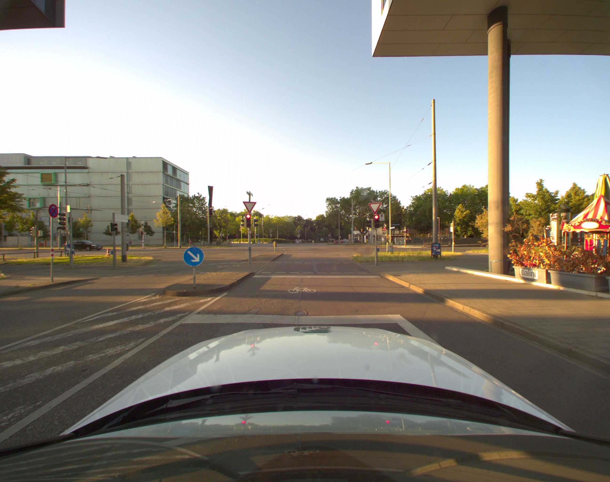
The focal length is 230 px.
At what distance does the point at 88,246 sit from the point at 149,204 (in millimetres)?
40363

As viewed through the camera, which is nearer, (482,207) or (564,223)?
(564,223)

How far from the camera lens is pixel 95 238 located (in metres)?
68.6

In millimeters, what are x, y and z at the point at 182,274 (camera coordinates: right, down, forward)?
(-6270, 1675, 11282)

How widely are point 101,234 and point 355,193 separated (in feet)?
251

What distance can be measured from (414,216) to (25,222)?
3297 inches

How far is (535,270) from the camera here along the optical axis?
7009mm

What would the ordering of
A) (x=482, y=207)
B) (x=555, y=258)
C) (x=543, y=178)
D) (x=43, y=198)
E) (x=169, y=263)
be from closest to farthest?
(x=555, y=258), (x=482, y=207), (x=169, y=263), (x=543, y=178), (x=43, y=198)

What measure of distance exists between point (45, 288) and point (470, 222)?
1773cm

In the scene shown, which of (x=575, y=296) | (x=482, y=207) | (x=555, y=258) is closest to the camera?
(x=575, y=296)

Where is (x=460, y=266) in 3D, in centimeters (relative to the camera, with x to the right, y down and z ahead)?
(815, 143, 1232)

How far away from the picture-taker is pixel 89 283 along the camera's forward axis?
959 centimetres

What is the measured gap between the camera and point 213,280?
7.20m

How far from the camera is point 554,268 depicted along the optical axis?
6.49m

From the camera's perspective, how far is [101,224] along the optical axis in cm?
6844

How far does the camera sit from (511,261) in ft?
24.8

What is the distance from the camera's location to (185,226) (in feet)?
198

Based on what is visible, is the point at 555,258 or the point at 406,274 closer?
the point at 555,258

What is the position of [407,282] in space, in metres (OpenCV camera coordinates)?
(3.42, 1.46, 7.95)

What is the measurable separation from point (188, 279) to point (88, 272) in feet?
30.0

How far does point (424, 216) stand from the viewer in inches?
2360

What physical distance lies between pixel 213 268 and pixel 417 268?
11.2 metres

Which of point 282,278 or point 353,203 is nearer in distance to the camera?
point 282,278
